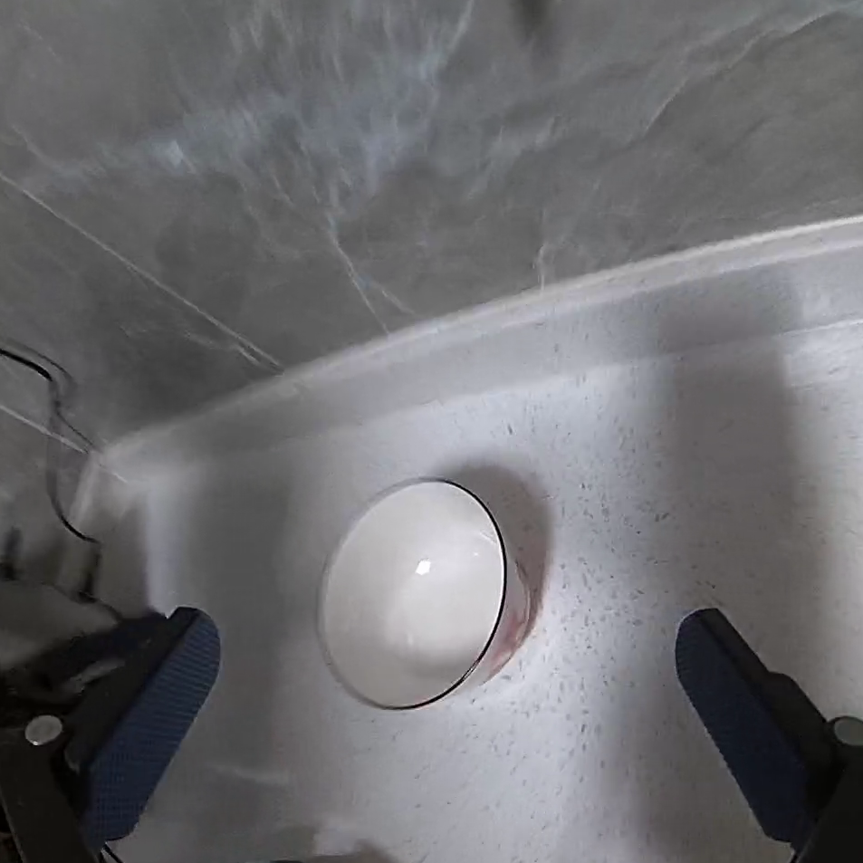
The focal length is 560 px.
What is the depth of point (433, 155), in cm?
23.7
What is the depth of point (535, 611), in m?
0.29
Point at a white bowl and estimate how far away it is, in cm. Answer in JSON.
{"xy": [426, 596], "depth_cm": 33.9}
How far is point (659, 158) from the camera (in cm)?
20.2
